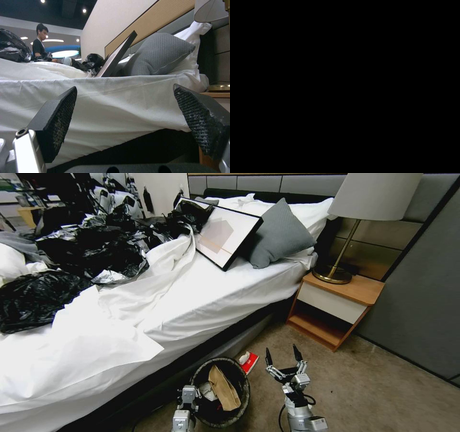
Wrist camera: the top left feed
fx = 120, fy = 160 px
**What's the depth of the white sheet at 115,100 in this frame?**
16.2 inches

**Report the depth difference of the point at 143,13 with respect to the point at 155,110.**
40.0 inches

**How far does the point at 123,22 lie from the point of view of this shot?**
72.8 inches

